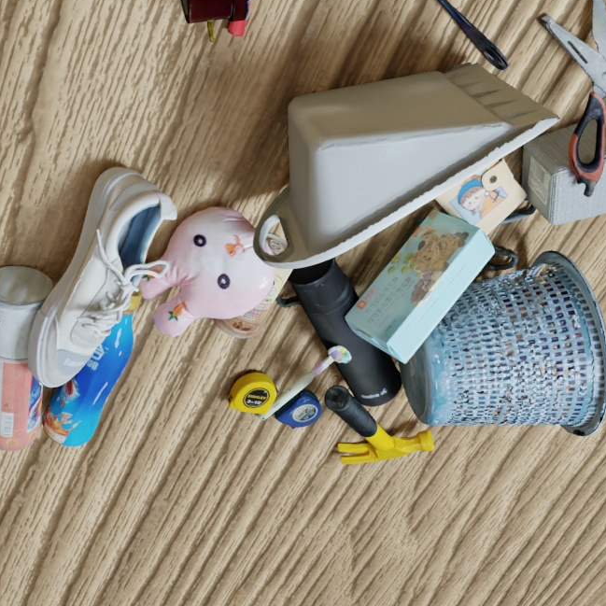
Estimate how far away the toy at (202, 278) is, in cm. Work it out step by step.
Edge pixels: (140, 293), (254, 231)
Real size parallel to the image plane ≈ 14.1 cm
Size in the image = √((254 - 140)² + (293 - 231)²) = 130 px
Focal length ≈ 860 px
Distance = focal length × real size / size in the image = 860 × 14.1 / 130 = 93.3 cm
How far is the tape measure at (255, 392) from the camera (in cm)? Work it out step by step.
Edge pixels: (229, 393), (277, 393)
Real size parallel to the image plane ≈ 6.2 cm
Size in the image = 277 - 229 = 48 px
Distance = focal length × real size / size in the image = 860 × 6.2 / 48 = 111.1 cm
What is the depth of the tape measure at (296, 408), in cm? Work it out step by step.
Edge pixels: (281, 422), (314, 394)
Real size parallel to the image plane ≈ 5.9 cm
Size in the image = √((314 - 281)² + (422 - 394)²) = 43 px
Distance = focal length × real size / size in the image = 860 × 5.9 / 43 = 118.0 cm
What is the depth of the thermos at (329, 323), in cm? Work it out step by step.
Edge pixels: (308, 267), (389, 401)
Real size parallel to the image plane ≈ 19.3 cm
Size in the image = √((389 - 308)² + (401 - 267)²) = 157 px
Distance = focal length × real size / size in the image = 860 × 19.3 / 157 = 105.7 cm
